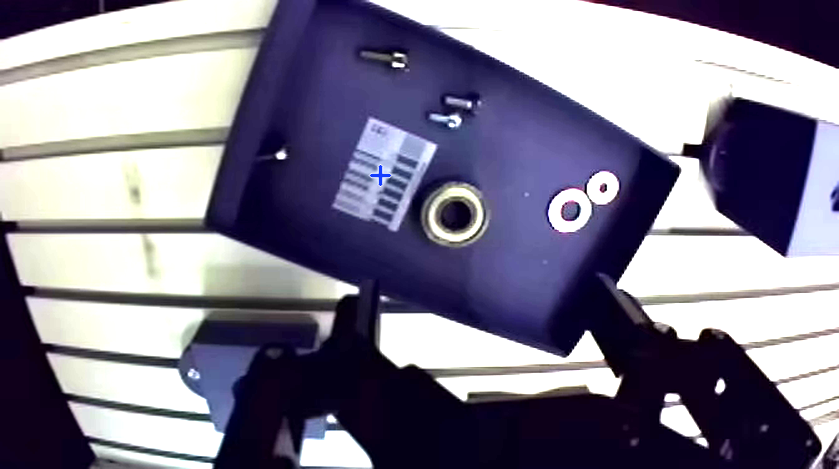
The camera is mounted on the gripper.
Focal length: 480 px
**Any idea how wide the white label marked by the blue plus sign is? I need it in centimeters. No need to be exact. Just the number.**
4

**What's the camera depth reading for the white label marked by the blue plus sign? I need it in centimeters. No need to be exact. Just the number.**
24

